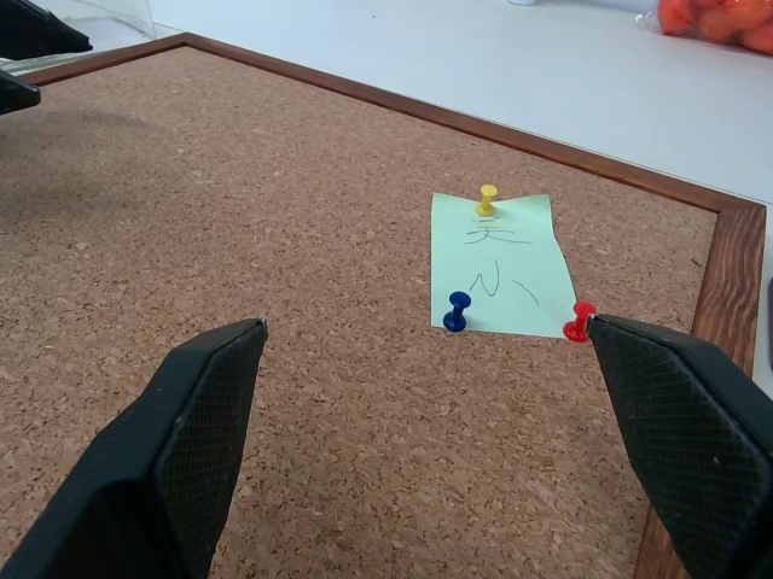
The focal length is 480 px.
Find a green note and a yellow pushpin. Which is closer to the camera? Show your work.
Green note: pixel (503, 267), depth ≈ 17.5 cm
Yellow pushpin: pixel (487, 198), depth ≈ 19.5 cm
Comparison: 17.5 < 19.5
Closer to the camera: green note
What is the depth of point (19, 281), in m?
0.161
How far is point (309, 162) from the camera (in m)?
0.225
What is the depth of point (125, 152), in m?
0.223
